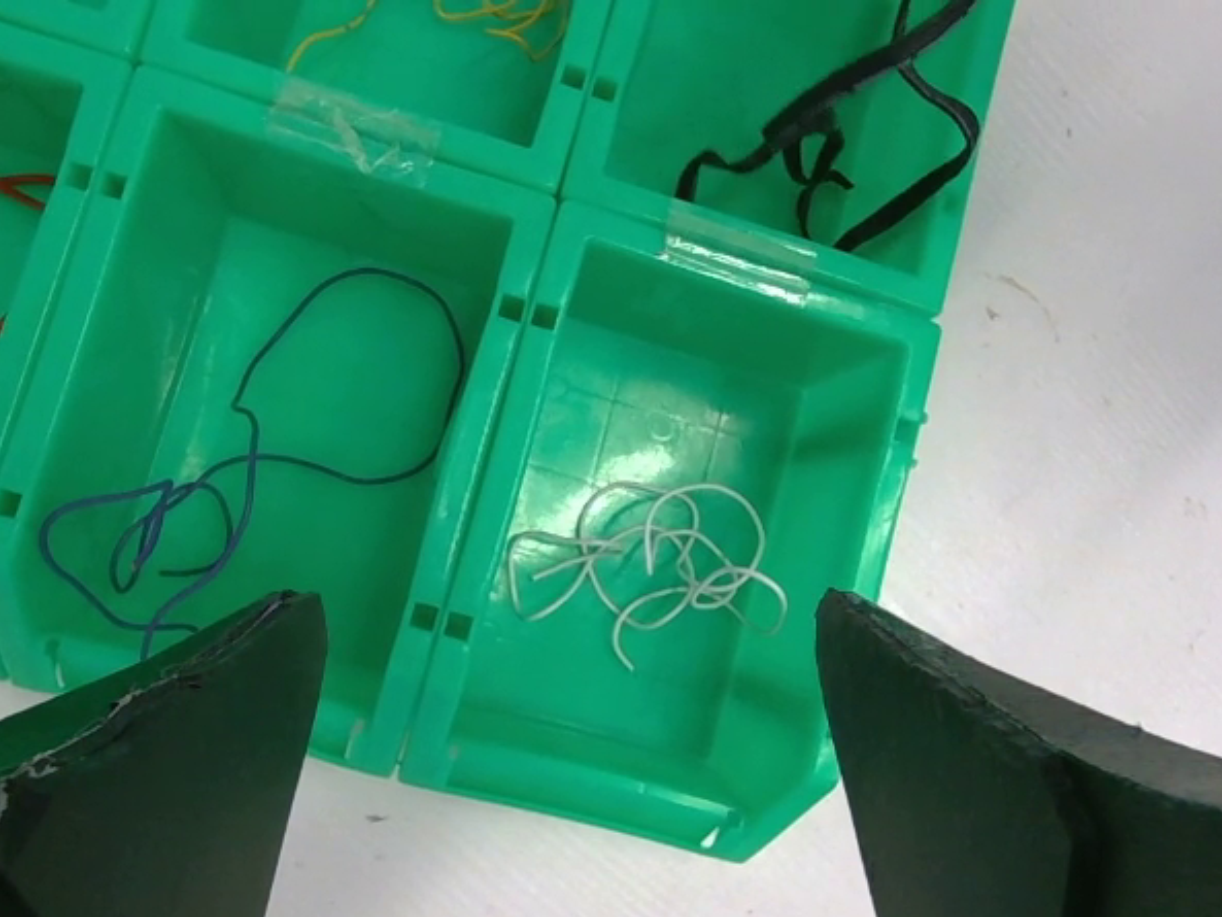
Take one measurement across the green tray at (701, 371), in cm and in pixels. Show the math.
True span ≈ 17.9 cm
Opposite edges: (604, 825), (758, 269)
Apparent span = √((758 - 604)² + (825 - 269)²) = 577 px
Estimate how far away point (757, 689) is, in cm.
30.2
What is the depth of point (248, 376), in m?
0.312
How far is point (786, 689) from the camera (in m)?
0.280
